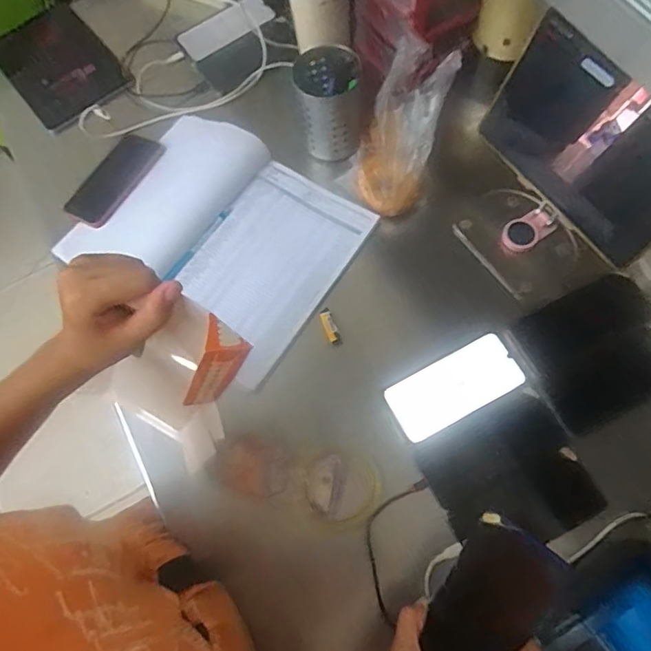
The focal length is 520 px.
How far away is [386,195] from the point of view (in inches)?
27.68

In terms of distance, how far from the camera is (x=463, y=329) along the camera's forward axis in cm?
65.7

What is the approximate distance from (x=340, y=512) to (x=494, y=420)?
0.210m

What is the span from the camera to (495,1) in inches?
28.05

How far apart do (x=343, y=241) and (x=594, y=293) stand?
329 millimetres

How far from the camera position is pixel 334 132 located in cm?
72.2

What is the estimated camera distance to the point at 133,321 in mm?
357

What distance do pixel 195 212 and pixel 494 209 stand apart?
41.9cm

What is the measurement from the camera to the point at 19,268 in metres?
1.635

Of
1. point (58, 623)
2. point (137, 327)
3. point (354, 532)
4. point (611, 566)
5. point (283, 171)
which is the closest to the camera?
point (58, 623)

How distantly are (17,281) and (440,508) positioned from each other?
5.037 ft

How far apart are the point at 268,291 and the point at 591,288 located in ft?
1.360

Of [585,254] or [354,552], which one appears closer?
[354,552]

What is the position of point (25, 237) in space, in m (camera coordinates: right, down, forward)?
(-0.956, -0.282, 1.658)

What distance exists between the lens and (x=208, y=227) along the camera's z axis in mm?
733

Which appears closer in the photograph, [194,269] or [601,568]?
[601,568]

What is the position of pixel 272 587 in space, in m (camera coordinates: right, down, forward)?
(-0.064, 0.314, 0.624)

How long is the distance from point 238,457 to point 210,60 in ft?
2.187

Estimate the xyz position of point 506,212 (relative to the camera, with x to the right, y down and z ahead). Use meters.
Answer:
(0.249, -0.154, 0.715)

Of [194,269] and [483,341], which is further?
[194,269]

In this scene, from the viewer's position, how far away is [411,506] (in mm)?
597

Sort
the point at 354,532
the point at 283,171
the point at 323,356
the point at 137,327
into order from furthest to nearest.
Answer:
the point at 283,171 > the point at 323,356 > the point at 354,532 > the point at 137,327

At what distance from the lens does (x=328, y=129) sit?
71.8 cm
